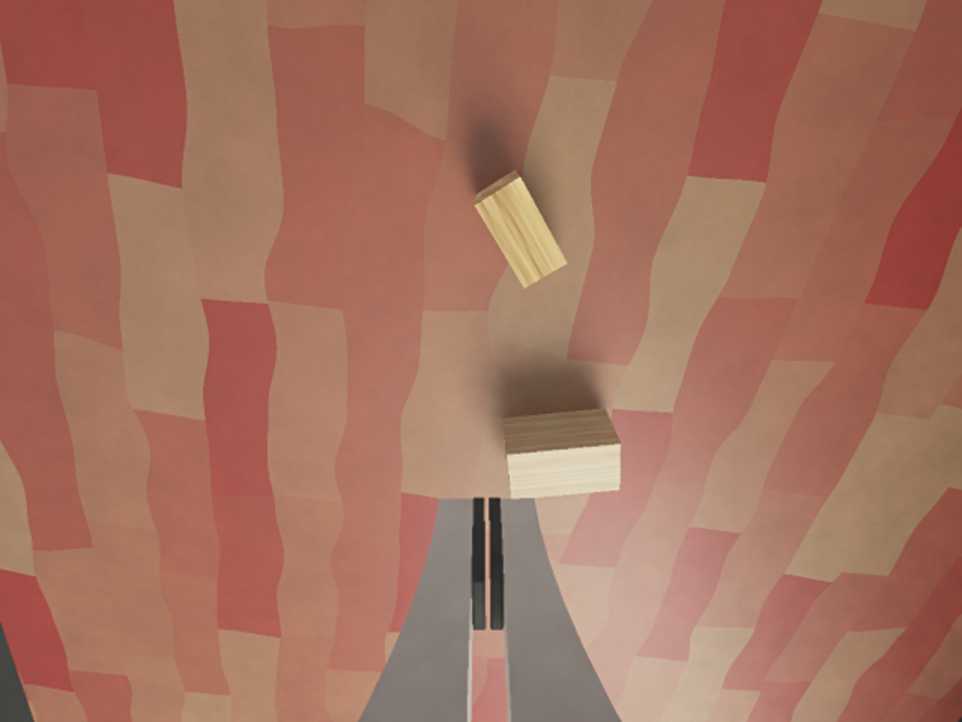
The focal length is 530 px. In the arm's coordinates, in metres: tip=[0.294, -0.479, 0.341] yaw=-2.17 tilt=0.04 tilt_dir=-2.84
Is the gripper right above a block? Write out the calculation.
Block: pixel (519, 229)
Spot straight below the gripper: (472, 233)
Gap right in the picture ≈ 0.028 m
Gap up in the picture ≈ 0.009 m
Picture right, in the arm's axes = (cos(yaw), sin(yaw)) = (cos(-2.17), sin(-2.17)) = (-0.564, -0.826)
Picture up, in the arm's axes = (-sin(yaw), cos(yaw)) = (0.826, -0.564)
Move = gap right × picture right + gap up × picture up = 0.028 × (-0.564, -0.826) + 0.009 × (0.826, -0.564) = (-0.008, -0.028) m
Goal = tip + move = (0.294, -0.479) + (-0.008, -0.028) = (0.286, -0.507) m
Length of the move = √((-0.008)² + (-0.028)²) = 0.029 m
Lined up (within 0.02 m)? 0.029 ≥ 0.02, so no
